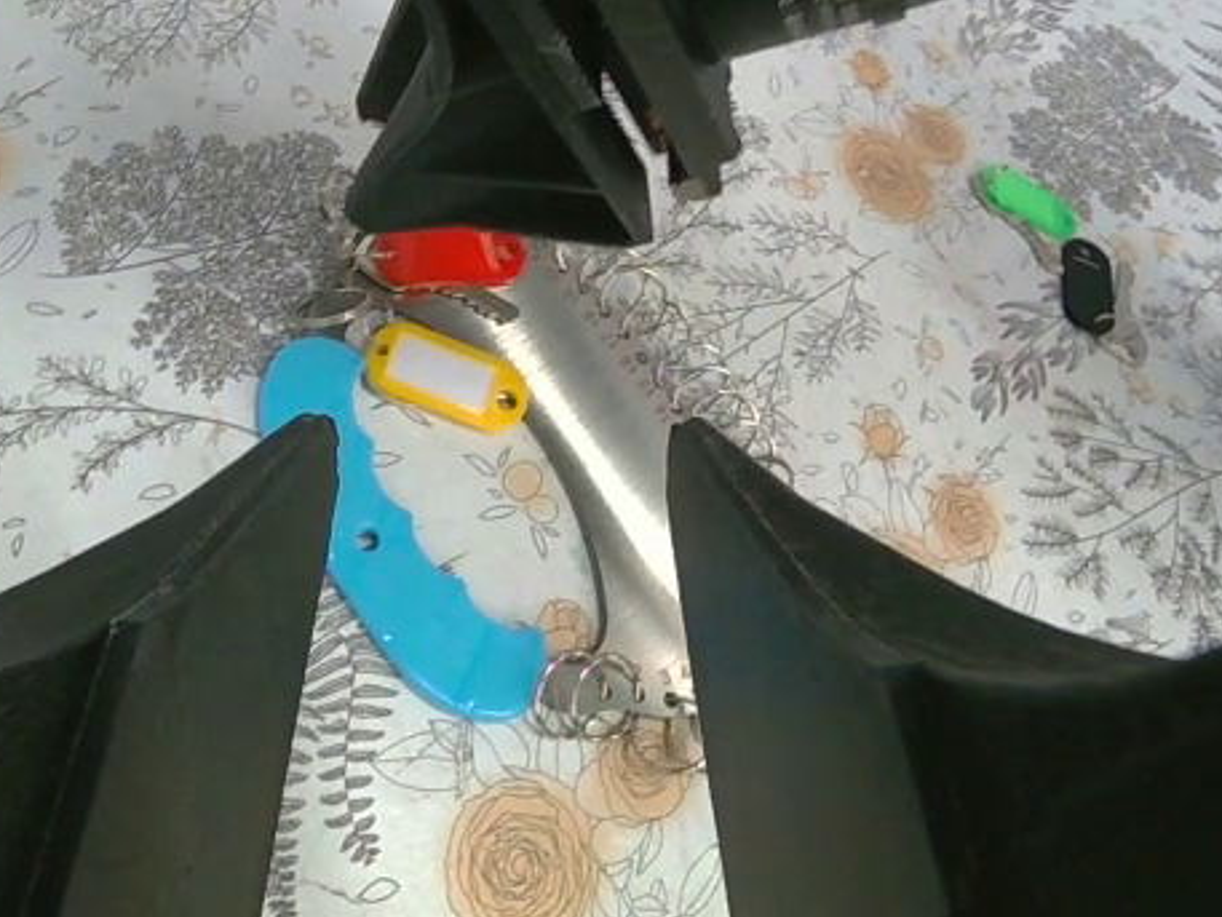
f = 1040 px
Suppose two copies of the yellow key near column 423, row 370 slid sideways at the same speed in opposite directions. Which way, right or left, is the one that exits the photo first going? left
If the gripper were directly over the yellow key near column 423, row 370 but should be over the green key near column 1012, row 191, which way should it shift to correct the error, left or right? right
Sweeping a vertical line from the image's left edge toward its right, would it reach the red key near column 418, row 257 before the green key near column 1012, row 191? yes
